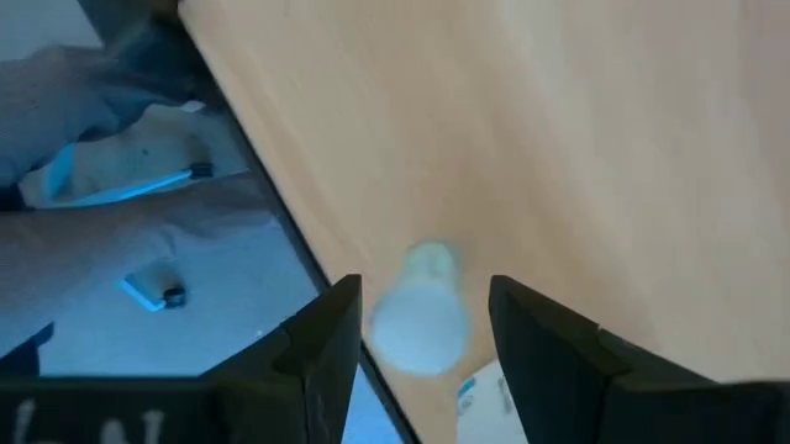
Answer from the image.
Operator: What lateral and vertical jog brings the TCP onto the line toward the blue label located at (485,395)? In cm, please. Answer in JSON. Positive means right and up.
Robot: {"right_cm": 2.5, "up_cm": -6.6}
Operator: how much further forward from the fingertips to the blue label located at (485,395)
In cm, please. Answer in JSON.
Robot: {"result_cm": 3.0}
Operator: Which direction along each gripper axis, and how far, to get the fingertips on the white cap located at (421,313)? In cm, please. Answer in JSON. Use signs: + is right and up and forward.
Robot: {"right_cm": -0.4, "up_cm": -0.5, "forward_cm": -0.5}
